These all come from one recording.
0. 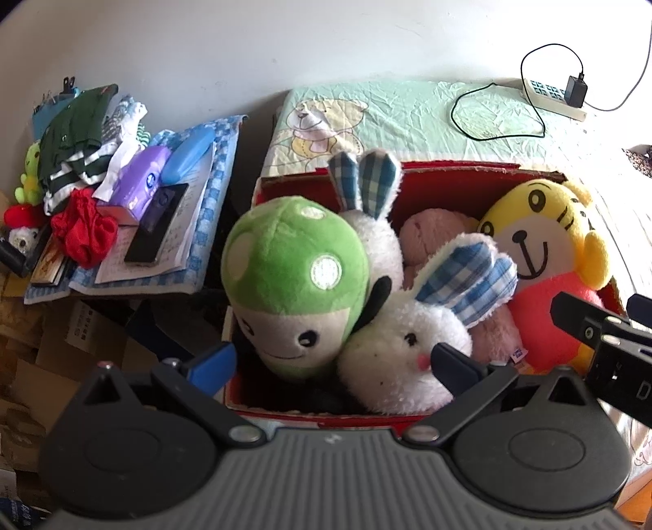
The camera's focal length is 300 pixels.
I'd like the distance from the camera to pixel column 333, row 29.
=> 0.473 metres
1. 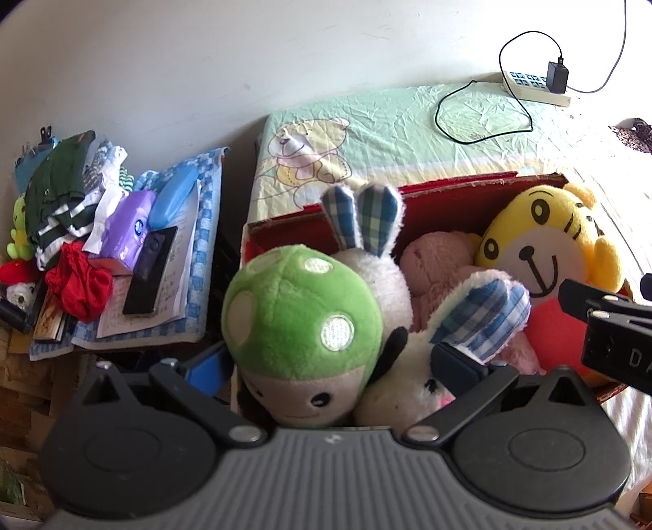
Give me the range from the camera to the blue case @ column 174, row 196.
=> 0.479 metres
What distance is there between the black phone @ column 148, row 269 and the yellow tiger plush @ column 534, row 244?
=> 0.514 metres
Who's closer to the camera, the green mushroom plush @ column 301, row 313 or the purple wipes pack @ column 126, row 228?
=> the green mushroom plush
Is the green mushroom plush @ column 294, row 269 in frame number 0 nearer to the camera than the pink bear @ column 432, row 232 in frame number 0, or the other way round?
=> the green mushroom plush
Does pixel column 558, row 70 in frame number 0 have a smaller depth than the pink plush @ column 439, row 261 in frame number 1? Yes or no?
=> no
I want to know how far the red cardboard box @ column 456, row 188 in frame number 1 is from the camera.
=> 0.225 metres
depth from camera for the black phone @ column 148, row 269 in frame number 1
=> 0.430 metres
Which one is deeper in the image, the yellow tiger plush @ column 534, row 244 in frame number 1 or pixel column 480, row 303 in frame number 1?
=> the yellow tiger plush @ column 534, row 244 in frame number 1
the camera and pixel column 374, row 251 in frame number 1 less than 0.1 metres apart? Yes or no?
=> no
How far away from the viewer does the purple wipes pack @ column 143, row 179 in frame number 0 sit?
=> 0.433 metres
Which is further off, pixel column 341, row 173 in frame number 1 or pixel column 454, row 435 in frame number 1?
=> pixel column 341, row 173 in frame number 1
